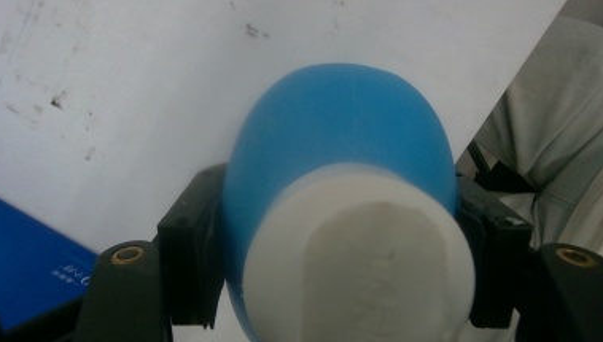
From the lens, the blue bottle at (338, 212) is about 0.058 m away.
By my estimate, the surface at (159, 110) is 0.232 m from the camera.
The depth of the surface at (587, 3) is 0.843 m.
Between the surface at (118, 240) and the surface at (589, 159), the one that lies farther from the camera is the surface at (589, 159).
The surface at (91, 252) has a depth from the camera of 0.249 m.
In the depth comparison of the surface at (77, 24) and the surface at (576, 108), the closer one is the surface at (77, 24).
As the crow flies, the blue bottle at (338, 212) to the surface at (576, 108) is 0.399 m.
